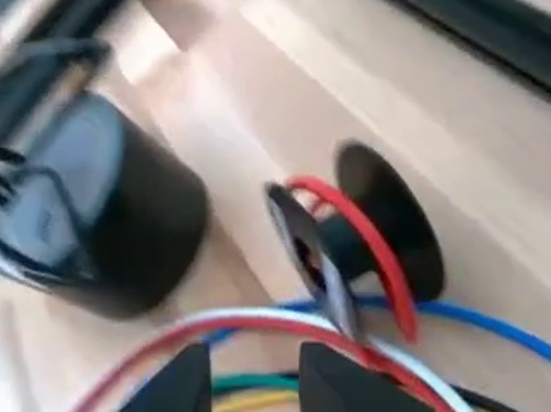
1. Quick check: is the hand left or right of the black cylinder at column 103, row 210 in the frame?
right
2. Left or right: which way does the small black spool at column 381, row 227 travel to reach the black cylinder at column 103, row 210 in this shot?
left
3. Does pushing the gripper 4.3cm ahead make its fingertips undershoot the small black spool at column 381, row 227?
yes
